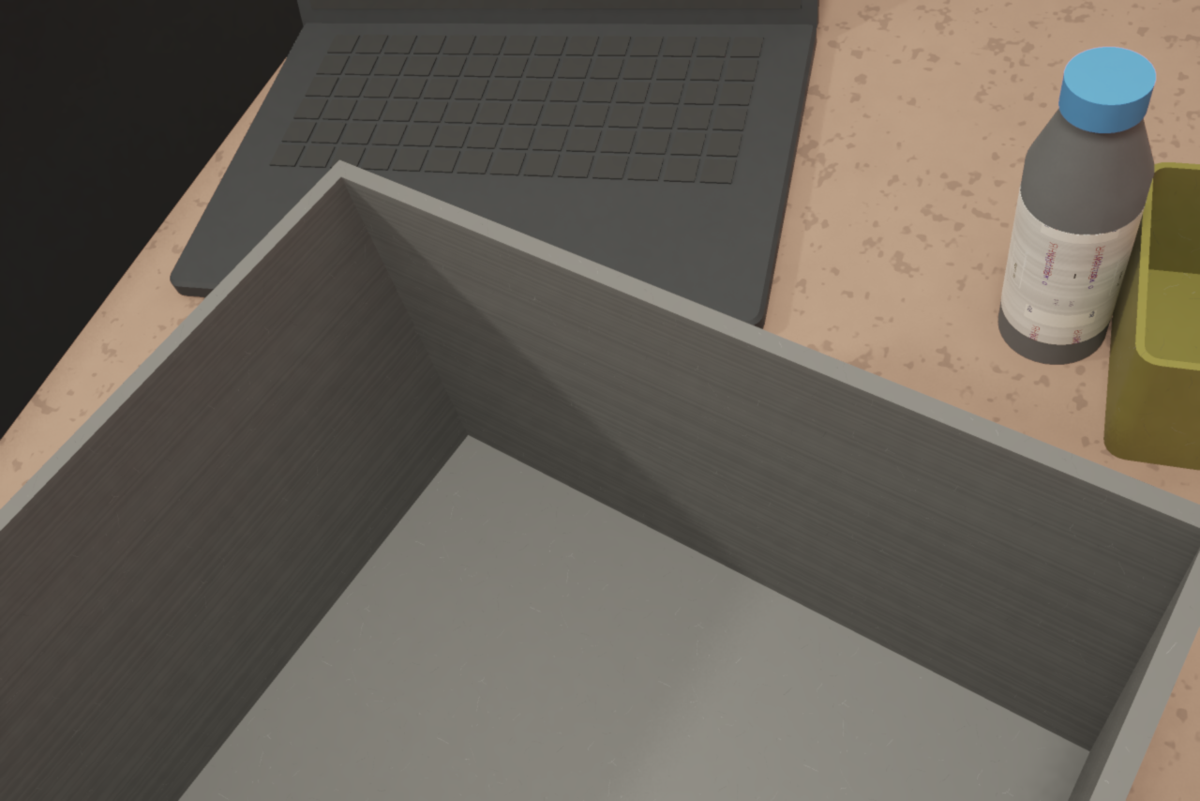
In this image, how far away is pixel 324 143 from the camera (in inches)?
25.93

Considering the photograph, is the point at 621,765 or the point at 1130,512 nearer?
the point at 1130,512

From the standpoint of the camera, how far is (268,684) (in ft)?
1.584

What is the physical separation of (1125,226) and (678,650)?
9.30 inches

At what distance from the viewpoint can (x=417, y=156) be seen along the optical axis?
2.093 feet

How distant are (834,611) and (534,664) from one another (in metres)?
0.121

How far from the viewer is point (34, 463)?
57.8 cm

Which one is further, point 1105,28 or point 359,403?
point 1105,28

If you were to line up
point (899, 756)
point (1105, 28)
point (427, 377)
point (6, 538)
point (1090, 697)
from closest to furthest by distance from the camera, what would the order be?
point (6, 538)
point (1090, 697)
point (899, 756)
point (427, 377)
point (1105, 28)

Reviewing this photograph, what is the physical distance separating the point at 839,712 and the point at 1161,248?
0.832 feet

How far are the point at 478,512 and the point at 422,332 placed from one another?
0.090m

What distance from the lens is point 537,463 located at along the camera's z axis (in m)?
0.514

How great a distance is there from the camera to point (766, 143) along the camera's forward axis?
59.9 centimetres

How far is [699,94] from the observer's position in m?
0.627

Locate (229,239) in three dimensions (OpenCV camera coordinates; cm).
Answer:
(-20.0, -8.7, 62.8)

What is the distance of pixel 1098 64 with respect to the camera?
1.347 feet

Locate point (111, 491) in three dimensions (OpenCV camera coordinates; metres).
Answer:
(-0.156, 0.029, 0.371)

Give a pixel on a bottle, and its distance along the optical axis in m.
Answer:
(1079, 209), 0.431 m
